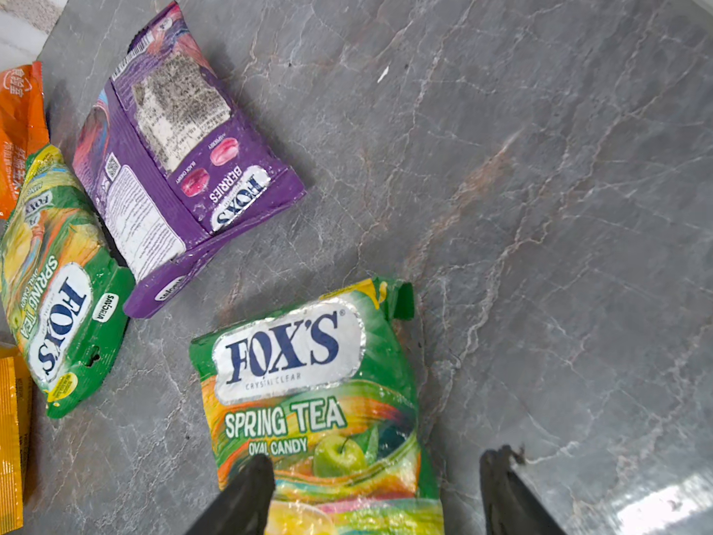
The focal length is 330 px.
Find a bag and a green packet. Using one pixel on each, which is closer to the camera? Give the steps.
Bag: pixel (185, 179), depth ≈ 18.6 cm
Green packet: pixel (63, 285), depth ≈ 22.8 cm
Comparison: 18.6 < 22.8
Closer: bag
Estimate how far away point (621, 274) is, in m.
0.124
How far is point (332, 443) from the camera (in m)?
0.138
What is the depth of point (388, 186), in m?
0.166
